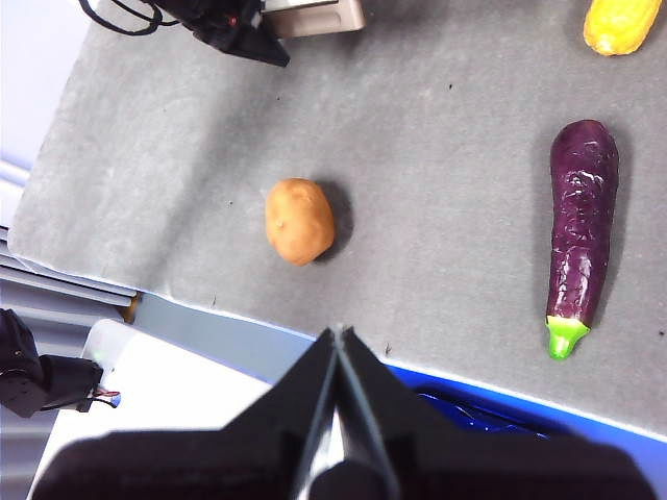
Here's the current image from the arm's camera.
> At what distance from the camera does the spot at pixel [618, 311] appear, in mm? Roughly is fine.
319
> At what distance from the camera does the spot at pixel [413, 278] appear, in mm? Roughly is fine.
404
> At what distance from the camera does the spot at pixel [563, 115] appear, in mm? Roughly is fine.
377
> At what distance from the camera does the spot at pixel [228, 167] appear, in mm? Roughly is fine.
573
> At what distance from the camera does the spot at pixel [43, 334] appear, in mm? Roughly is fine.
1528
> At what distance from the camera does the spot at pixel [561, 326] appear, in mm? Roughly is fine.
313
